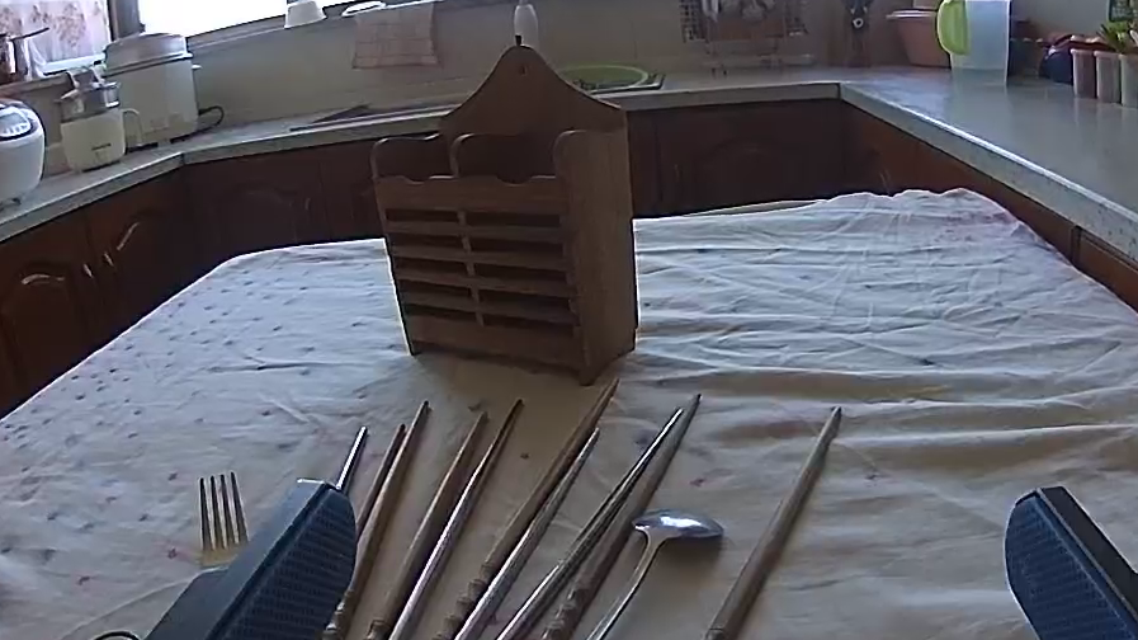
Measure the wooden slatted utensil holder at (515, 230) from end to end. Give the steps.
Real size: about 18.9 cm
Edges: (496, 62), (511, 365)
Size in pixels = sqrt((511 - 496)^2 + (365 - 62)^2) = 303 px
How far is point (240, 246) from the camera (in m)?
1.540
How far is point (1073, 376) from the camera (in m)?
0.378
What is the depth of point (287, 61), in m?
1.961
